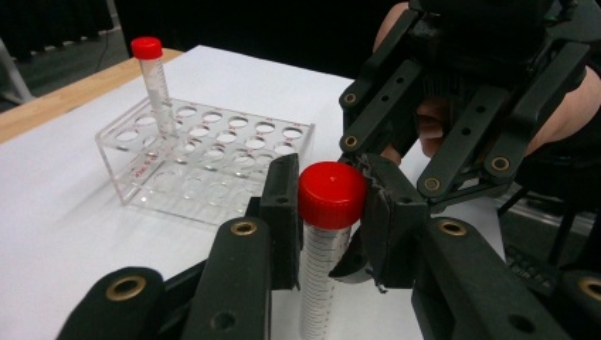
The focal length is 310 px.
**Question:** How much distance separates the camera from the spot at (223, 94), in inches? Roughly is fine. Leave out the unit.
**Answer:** 17

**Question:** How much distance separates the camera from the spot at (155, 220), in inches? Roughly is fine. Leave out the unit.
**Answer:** 10

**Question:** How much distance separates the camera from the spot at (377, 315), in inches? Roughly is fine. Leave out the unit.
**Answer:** 9

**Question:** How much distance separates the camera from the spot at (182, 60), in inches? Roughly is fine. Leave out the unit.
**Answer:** 20

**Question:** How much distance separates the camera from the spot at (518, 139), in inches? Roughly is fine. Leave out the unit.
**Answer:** 4

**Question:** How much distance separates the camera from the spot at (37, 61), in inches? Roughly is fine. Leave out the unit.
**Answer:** 72

